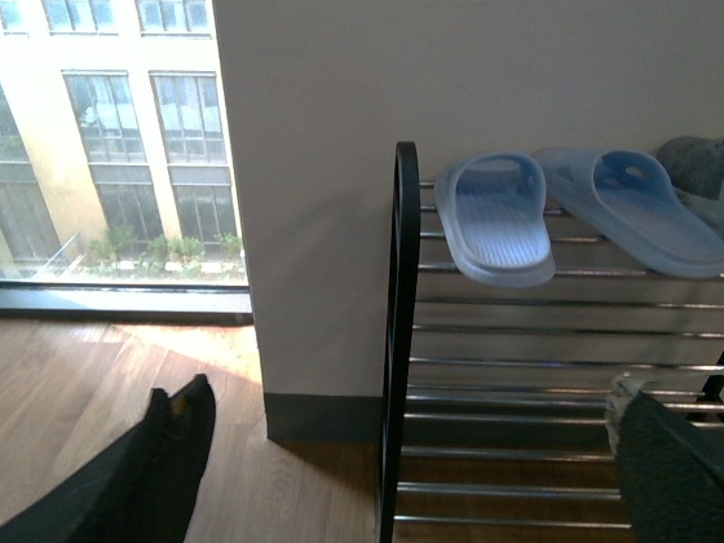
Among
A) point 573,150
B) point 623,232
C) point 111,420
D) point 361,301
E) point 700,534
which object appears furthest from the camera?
point 111,420

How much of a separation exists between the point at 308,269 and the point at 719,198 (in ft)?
1.426

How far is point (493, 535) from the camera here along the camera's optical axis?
27.82 inches

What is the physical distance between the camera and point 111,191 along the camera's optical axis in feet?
3.481

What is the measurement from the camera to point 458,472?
766 millimetres

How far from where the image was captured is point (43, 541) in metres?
0.058

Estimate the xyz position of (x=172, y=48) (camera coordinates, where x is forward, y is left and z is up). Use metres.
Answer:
(0.875, 0.320, 0.377)

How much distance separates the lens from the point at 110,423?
0.849 meters

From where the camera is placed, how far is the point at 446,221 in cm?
46.0

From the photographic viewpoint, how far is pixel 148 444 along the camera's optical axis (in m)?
0.075

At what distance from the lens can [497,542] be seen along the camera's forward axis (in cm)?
70.1

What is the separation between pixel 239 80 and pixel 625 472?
51.7 centimetres

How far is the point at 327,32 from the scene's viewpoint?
0.496m

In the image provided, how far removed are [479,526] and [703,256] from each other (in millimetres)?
501

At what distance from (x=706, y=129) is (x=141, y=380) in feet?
2.975

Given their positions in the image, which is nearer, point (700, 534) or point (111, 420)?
point (700, 534)

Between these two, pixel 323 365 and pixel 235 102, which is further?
pixel 323 365

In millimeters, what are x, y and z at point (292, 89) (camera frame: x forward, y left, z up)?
(525, 70, 183)

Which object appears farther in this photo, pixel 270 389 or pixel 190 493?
pixel 270 389

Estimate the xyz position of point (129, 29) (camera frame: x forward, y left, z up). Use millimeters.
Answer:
(876, 393, 410)

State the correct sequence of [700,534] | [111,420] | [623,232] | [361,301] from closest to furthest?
[700,534], [623,232], [361,301], [111,420]

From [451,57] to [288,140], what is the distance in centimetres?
18.4

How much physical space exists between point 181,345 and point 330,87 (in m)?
0.652
